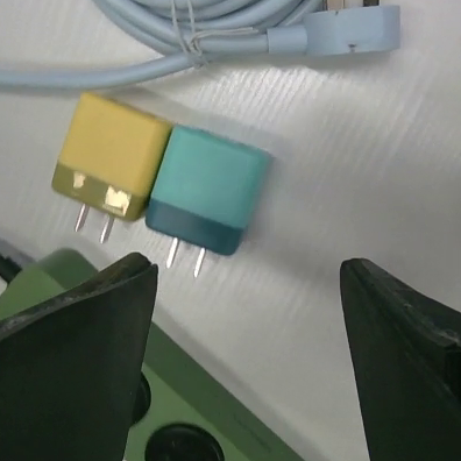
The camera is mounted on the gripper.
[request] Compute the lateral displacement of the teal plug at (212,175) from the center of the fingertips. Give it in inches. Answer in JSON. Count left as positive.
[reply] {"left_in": 0.6}
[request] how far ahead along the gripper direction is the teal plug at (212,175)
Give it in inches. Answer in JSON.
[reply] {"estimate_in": 1.8}
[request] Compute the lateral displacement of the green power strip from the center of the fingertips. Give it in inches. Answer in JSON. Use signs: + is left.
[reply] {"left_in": 0.9}
